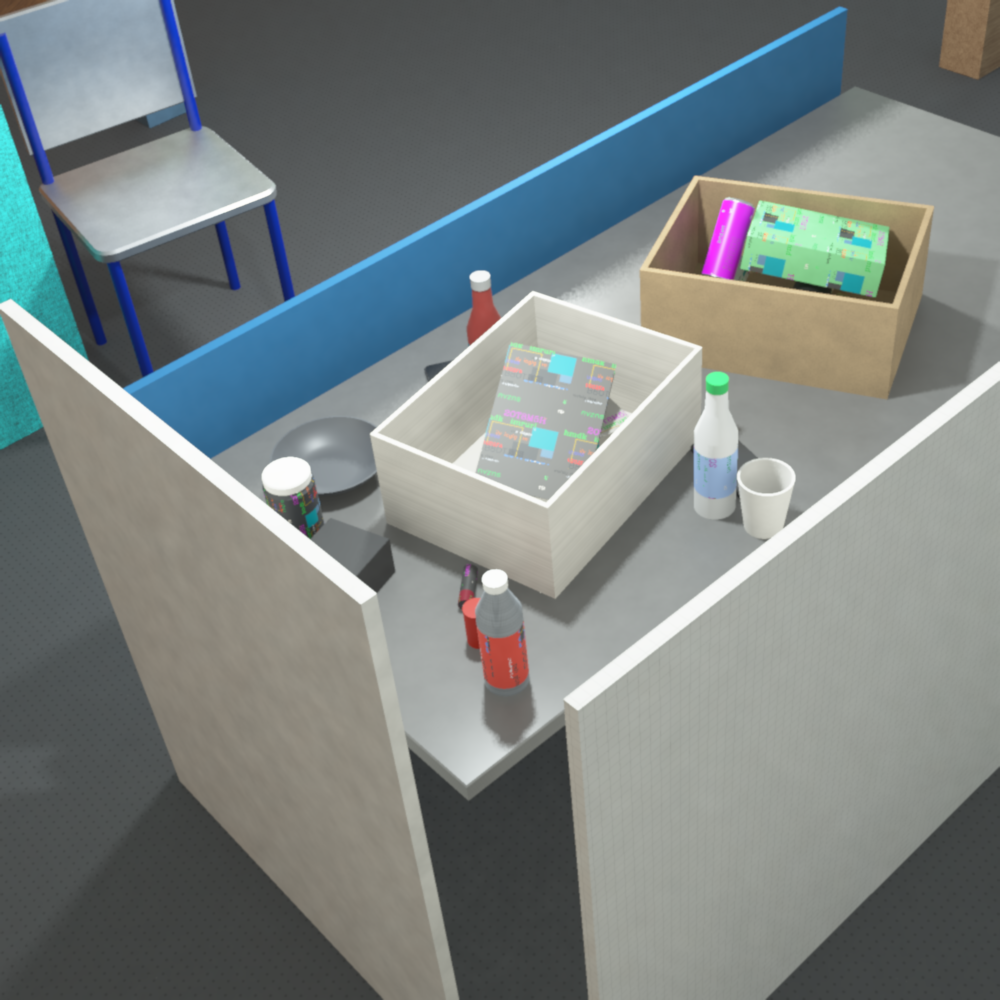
(1) camera to the bottle at [501, 637] distance pls
Report lengths in metres. Digits only.
Solution: 1.77
(2) What's the depth of the battery at [467, 584] in this frame? Report lengths in metres. Digits only.
Solution: 1.97
(3) Guess how far the book at [544, 419] is from the lens. Report lengths in metres. Digits only.
Solution: 2.07
(4) Is the can at [728, 239] out past 5 m from the camera? Yes or no?
Solution: No.
